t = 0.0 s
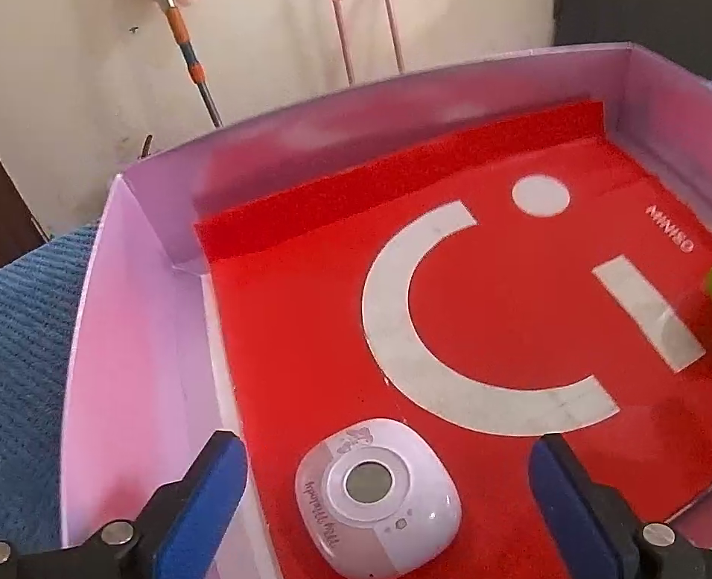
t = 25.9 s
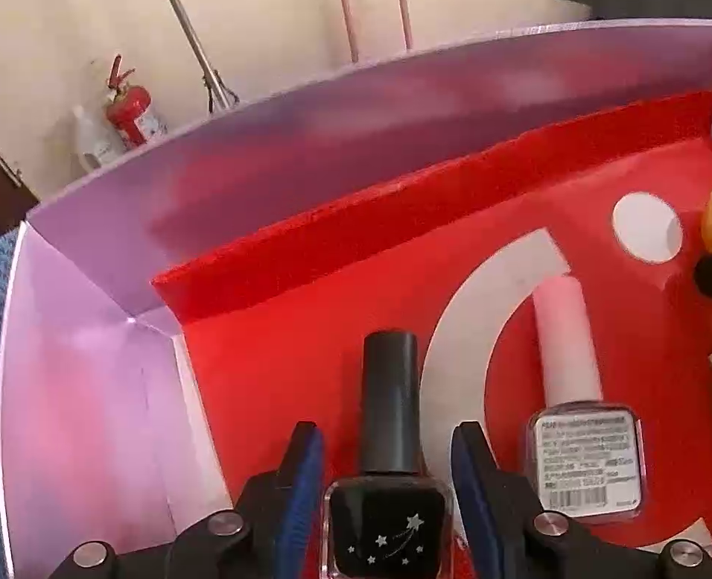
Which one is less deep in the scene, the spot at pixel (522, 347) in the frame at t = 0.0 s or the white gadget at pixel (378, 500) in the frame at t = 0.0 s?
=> The white gadget at pixel (378, 500) in the frame at t = 0.0 s
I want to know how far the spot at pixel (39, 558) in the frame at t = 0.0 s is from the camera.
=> 6.2 centimetres
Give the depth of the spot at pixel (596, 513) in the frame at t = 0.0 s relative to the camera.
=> 7.1 centimetres
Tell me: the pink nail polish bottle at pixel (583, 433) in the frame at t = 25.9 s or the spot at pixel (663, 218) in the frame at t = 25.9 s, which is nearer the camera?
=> The pink nail polish bottle at pixel (583, 433) in the frame at t = 25.9 s
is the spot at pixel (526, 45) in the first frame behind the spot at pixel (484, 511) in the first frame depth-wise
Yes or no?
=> Yes
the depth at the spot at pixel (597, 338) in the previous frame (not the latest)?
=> 17.0 centimetres
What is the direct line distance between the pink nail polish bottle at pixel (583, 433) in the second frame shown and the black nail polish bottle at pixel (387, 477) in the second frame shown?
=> 5.3 centimetres
